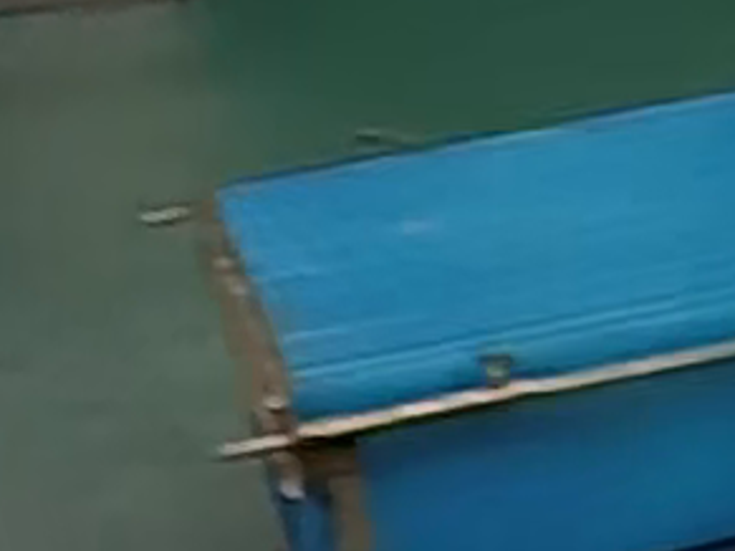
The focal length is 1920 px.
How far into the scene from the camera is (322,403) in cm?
129.5

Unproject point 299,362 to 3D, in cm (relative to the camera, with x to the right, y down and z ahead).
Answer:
(-4.7, 6.0, 133.0)

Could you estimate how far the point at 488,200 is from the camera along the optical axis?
4.746ft

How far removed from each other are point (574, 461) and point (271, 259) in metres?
0.27

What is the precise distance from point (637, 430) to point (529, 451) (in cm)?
8.5

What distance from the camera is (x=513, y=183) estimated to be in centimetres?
146.3

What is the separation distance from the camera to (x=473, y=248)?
4.629 ft

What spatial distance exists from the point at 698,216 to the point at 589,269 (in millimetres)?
96

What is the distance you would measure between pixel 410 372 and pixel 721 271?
245 mm

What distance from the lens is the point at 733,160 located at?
4.781ft

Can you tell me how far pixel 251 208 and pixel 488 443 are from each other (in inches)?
10.86

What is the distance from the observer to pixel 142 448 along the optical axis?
2.09 m

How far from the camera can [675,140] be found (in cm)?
148.8

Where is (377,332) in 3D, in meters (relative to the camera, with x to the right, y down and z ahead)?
(0.007, 0.040, 1.350)

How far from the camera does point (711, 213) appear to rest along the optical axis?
1.41m

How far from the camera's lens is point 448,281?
138.6 centimetres

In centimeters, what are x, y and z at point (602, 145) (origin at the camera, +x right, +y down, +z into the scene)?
(18.2, -10.0, 149.3)
